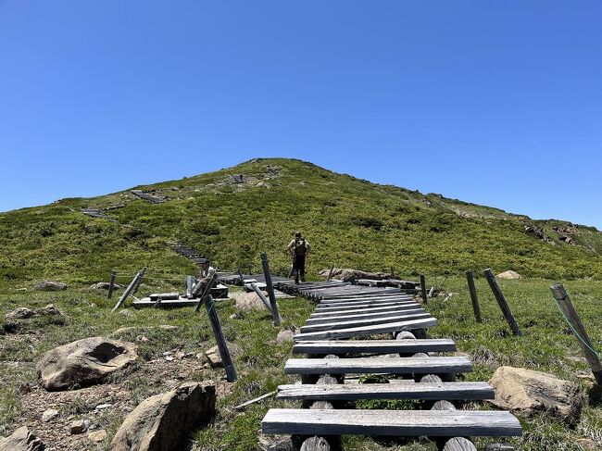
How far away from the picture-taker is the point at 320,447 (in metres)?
4.43

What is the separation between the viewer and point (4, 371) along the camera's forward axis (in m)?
8.91

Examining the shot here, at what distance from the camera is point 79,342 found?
9.09 meters

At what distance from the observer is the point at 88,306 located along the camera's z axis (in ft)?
57.4

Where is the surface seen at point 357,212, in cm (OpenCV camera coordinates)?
(873, -202, 5972)

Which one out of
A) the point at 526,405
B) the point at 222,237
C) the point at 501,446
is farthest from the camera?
the point at 222,237

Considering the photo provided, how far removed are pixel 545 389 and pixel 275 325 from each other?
772cm

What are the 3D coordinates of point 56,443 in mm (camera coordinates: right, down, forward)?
(-3830, 3416, 6016)

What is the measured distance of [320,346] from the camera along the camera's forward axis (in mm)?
7527

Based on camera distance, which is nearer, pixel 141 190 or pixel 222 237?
pixel 222 237

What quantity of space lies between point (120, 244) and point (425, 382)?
40.2m

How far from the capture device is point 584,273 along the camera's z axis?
34812 millimetres

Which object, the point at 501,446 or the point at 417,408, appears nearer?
the point at 501,446

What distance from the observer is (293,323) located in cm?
1213

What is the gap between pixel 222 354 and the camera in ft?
25.9

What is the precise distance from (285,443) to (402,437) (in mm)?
1696

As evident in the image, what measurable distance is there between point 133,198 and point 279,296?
183 feet

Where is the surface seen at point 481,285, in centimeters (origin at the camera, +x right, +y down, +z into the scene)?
(1152, 385, 2452)

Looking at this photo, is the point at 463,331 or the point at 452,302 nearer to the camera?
the point at 463,331

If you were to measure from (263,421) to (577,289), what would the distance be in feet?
80.2

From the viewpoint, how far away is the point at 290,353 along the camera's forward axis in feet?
29.5

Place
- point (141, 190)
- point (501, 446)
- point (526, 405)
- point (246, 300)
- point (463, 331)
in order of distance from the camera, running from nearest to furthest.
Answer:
point (501, 446)
point (526, 405)
point (463, 331)
point (246, 300)
point (141, 190)

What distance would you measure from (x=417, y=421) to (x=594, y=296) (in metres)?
19.7
